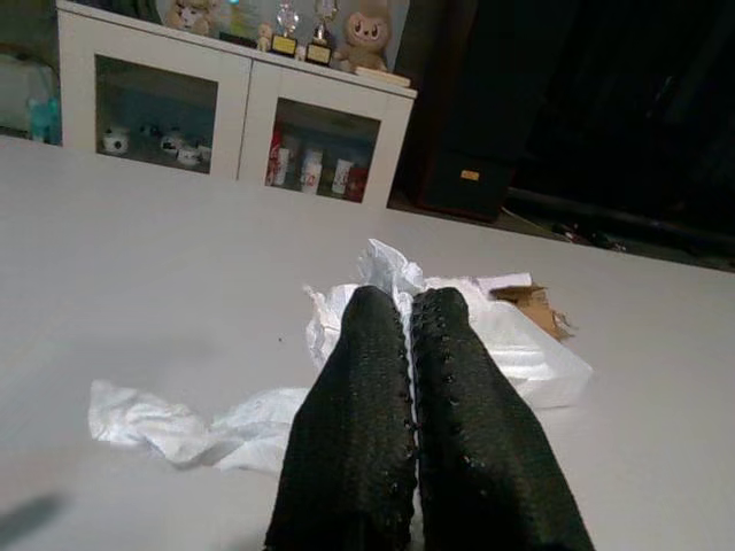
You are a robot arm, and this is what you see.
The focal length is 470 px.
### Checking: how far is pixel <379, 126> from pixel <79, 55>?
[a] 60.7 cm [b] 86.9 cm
a

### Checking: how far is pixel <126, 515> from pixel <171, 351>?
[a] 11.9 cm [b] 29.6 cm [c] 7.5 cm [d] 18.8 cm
a

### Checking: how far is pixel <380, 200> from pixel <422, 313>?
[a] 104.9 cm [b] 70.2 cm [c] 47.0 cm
a

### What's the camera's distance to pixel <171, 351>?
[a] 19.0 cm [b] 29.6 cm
b

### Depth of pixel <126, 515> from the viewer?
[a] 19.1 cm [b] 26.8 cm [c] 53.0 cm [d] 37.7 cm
a

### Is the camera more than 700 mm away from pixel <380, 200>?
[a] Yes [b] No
a

